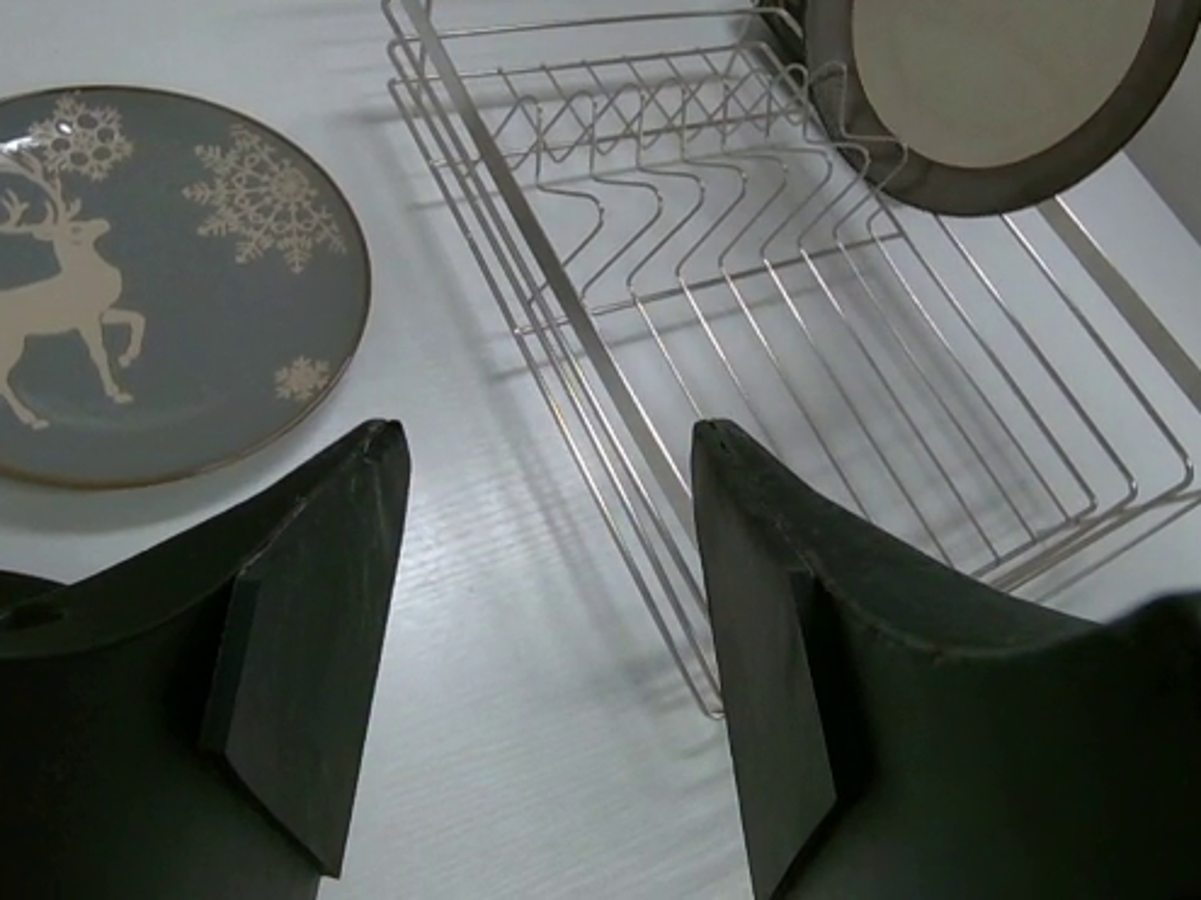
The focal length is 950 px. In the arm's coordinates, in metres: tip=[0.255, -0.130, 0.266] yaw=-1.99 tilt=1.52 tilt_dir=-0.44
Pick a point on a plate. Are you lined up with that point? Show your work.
Plate: pixel (98, 287)
Where the gripper would land if it went straight down: (350, 765)
Offset right in the image ≈ -0.137 m
Offset up in the image ≈ 0.184 m
Image right, in the arm's axes = (cos(yaw), sin(yaw)) = (cos(-1.99), sin(-1.99)) = (-0.407, -0.913)
Image up, in the arm's axes = (-sin(yaw), cos(yaw)) = (0.913, -0.407)
Move = offset right * image right + offset up * image up = -0.137 * (-0.407, -0.913) + 0.184 * (0.913, -0.407) = (0.224, 0.050) m
New position = tip + move = (0.255, -0.130) + (0.224, 0.050) = (0.479, -0.080) m
Length of the move = sqrt(0.224^2 + 0.050^2) = 0.230 m
Lined up (within 0.02 m)? 0.230 >= 0.02, so no
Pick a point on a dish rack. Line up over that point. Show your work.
Dish rack: pixel (685, 246)
Where the gripper would land if it went straight down: (350, 765)
Offset right in the image ≈ 0.153 m
Offset up in the image ≈ 0.290 m
Image right, in the arm's axes = (cos(yaw), sin(yaw)) = (cos(-1.99), sin(-1.99)) = (-0.407, -0.913)
Image up, in the arm's axes = (-sin(yaw), cos(yaw)) = (0.913, -0.407)
Move = offset right * image right + offset up * image up = 0.153 * (-0.407, -0.913) + 0.290 * (0.913, -0.407) = (0.202, -0.258) m
New position = tip + move = (0.255, -0.130) + (0.202, -0.258) = (0.457, -0.388) m
Length of the move = sqrt(0.202^2 + (-0.258)^2) = 0.328 m
Lined up already (within 0.02 m)? 0.328 >= 0.02, so no
